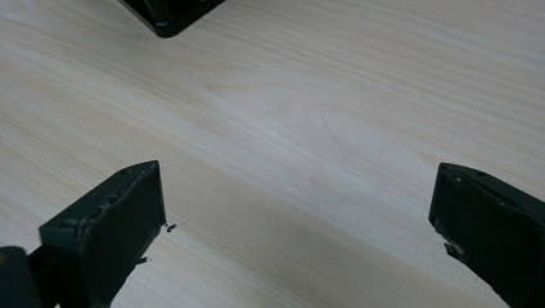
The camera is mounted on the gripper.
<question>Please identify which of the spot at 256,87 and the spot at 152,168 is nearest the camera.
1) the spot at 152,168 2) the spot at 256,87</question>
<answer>1</answer>
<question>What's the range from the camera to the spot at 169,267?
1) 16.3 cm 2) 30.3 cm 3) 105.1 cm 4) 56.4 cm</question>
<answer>1</answer>
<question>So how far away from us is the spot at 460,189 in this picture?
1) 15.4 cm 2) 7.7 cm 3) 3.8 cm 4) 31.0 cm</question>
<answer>2</answer>
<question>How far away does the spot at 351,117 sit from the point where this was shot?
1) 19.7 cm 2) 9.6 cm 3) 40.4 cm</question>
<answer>1</answer>
